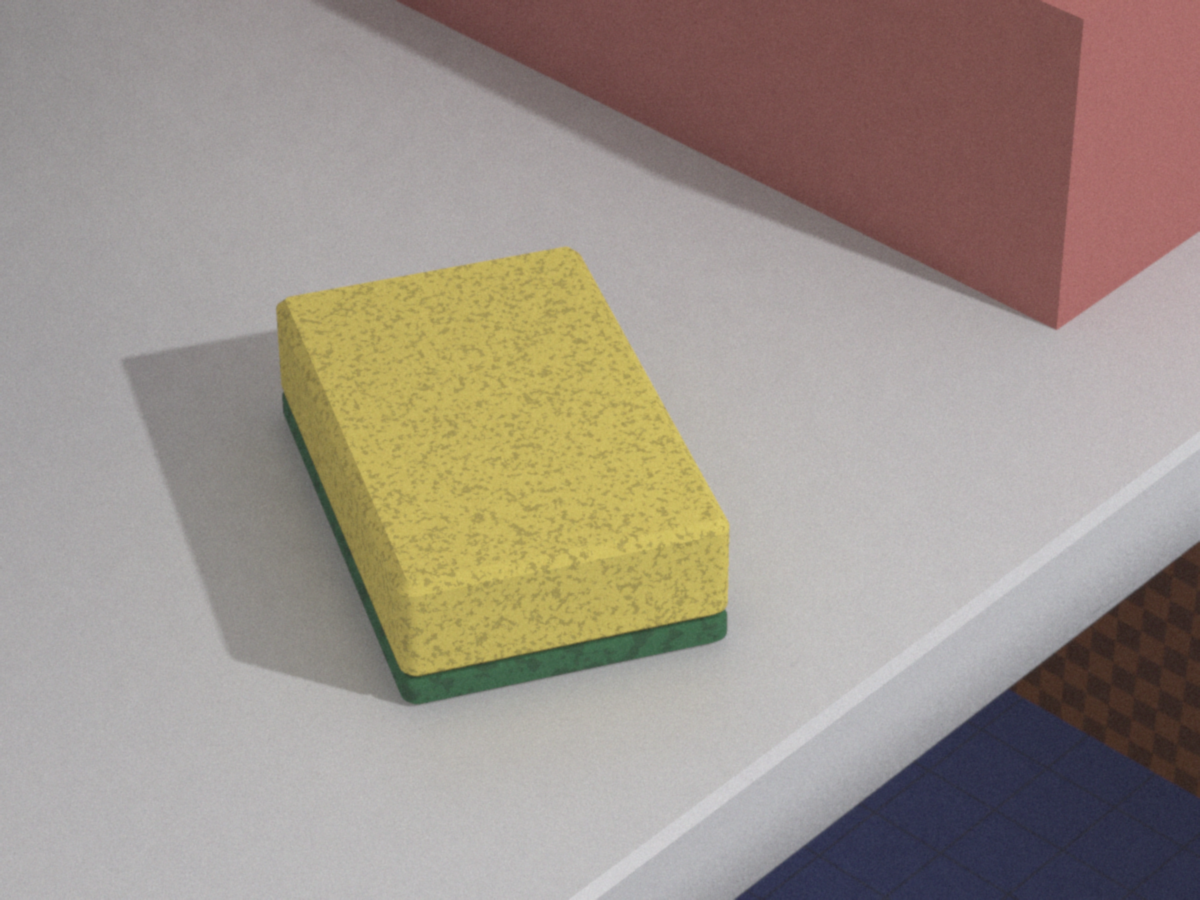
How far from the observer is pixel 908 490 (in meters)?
0.732

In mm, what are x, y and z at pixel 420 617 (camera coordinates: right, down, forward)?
(-32, 30, 668)

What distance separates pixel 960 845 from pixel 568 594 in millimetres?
1017

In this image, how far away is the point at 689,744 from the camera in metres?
0.673

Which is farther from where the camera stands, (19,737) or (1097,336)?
(1097,336)

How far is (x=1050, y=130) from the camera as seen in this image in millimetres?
750

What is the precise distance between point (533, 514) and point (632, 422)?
0.110 feet

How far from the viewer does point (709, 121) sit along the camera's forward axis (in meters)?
0.823

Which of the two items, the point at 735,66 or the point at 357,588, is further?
the point at 735,66

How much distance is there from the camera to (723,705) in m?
0.682

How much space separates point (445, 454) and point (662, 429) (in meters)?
0.041

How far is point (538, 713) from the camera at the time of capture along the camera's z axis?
68.0cm

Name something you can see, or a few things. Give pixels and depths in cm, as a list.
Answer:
- sponge (500, 475): 69.0 cm

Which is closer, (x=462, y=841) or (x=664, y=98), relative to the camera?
(x=462, y=841)

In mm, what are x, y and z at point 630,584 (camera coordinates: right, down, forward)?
(6, 25, 679)

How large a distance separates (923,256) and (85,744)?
0.731ft

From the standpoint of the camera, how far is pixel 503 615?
67.4cm

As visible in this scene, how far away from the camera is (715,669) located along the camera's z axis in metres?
0.690
